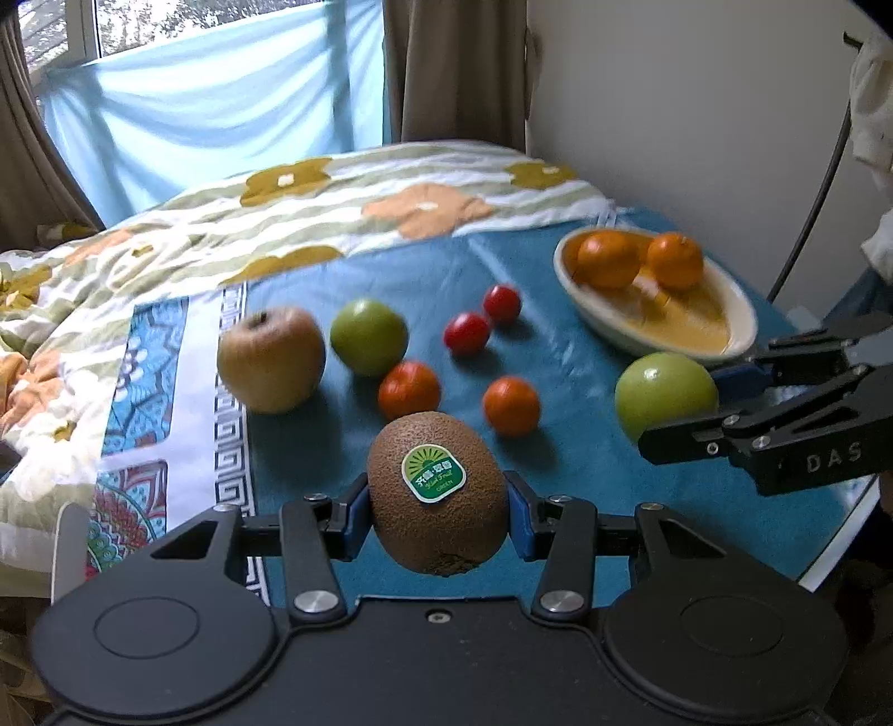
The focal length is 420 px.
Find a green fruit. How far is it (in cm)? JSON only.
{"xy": [367, 336], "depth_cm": 26.5}
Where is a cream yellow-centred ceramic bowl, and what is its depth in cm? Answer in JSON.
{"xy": [603, 316], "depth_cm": 28.6}
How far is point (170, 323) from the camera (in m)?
0.338
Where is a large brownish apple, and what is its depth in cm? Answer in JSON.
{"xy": [271, 356], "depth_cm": 23.4}
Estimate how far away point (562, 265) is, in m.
0.337
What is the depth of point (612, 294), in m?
0.357
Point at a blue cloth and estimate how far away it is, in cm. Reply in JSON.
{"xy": [153, 122], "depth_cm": 99.4}
